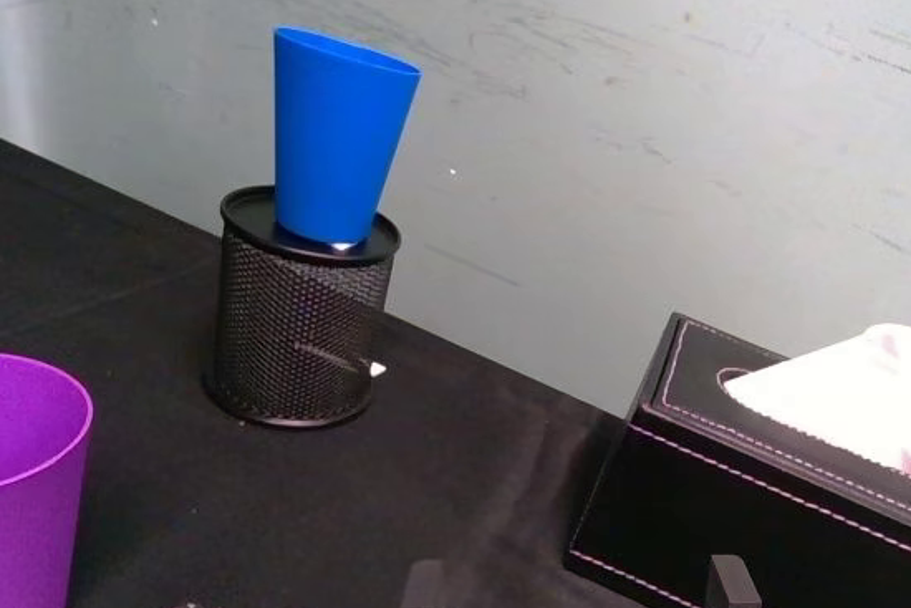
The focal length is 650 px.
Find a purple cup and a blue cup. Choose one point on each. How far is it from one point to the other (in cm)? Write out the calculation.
Purple cup: at (45, 408), depth ≈ 19.5 cm
Blue cup: at (343, 95), depth ≈ 26.3 cm
Gap in the image plane ≈ 14.2 cm
Depth gap = 26.3 - 19.5 = 6.8 cm
Total distance = √(gap in the image plane² + depth gap²) = √(14.2² + 6.8²) = 15.7 cm
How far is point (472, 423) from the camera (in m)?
0.384
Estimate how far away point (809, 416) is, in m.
0.294
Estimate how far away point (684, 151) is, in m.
0.611
